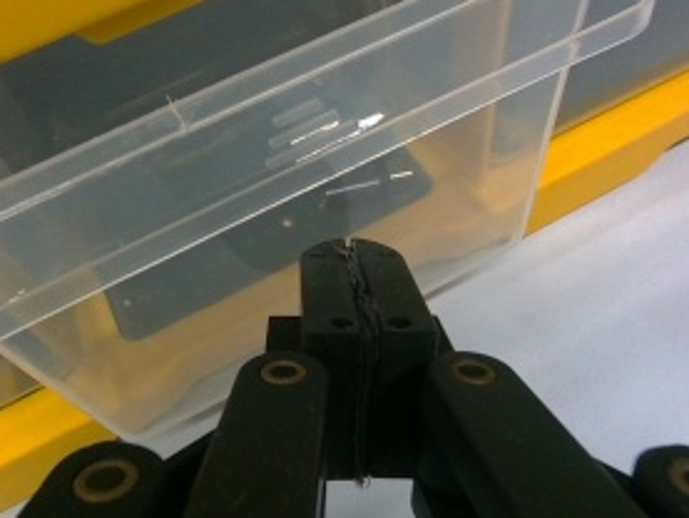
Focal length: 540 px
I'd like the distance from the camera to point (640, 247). Approximately 17.2 cm
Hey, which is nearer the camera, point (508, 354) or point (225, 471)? Point (225, 471)
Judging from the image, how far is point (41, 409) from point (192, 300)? Approximately 4.9 cm
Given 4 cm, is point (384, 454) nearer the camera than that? Nope
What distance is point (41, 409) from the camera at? Approximately 13.3 cm
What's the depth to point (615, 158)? Approximately 16.8 cm
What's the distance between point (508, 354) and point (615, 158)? Approximately 6.7 cm
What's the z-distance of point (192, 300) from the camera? Approximately 13.5 cm
